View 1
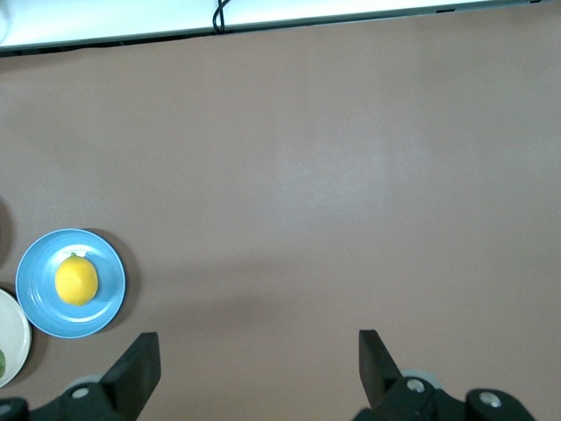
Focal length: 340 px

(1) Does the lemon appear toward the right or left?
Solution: Left.
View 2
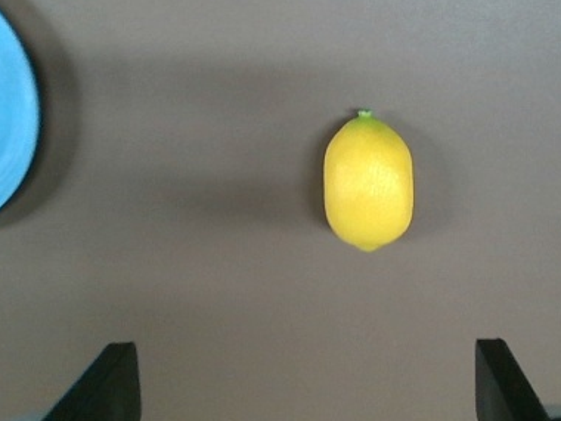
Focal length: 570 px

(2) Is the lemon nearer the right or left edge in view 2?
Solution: Right.
